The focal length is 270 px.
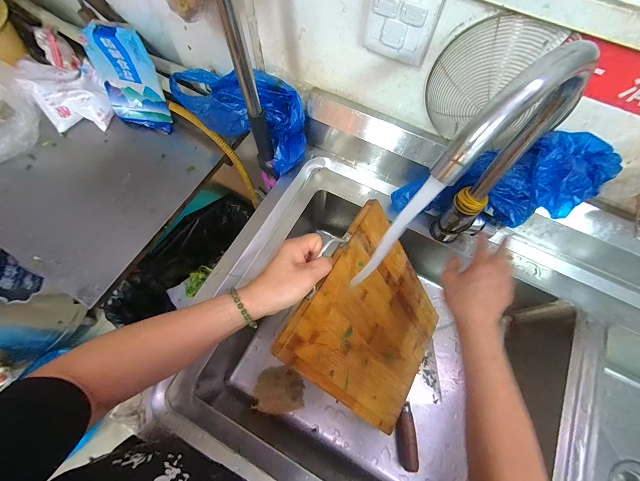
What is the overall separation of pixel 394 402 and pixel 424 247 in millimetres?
312

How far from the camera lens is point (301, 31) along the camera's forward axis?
0.431m

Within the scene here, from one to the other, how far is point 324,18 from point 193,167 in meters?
0.366

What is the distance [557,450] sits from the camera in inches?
15.34

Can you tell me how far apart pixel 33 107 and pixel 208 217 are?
0.365m

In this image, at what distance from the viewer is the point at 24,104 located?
501 millimetres

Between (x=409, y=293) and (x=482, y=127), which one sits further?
(x=409, y=293)

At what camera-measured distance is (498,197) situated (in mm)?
412

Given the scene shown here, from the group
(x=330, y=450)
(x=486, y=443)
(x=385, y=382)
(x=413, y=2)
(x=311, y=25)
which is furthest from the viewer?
(x=330, y=450)

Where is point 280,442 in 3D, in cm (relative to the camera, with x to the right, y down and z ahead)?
(-7.4, 38.0, 51.2)

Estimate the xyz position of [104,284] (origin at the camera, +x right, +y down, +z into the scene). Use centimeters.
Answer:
(-37.9, 7.8, 48.0)

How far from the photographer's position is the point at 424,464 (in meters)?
0.519

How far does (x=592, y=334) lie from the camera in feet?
1.467

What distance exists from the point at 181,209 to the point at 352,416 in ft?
1.776

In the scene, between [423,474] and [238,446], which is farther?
[423,474]

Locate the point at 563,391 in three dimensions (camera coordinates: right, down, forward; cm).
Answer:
(37.6, 23.3, 42.1)

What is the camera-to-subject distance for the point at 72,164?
1.921 feet

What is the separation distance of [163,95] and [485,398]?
0.745 m

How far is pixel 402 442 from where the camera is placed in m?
0.515

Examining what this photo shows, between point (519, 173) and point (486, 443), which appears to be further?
point (519, 173)

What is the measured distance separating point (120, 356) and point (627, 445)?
3.139 ft

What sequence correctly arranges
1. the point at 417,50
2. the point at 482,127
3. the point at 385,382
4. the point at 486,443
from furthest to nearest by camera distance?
1. the point at 385,382
2. the point at 417,50
3. the point at 486,443
4. the point at 482,127

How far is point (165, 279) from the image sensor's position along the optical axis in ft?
2.213
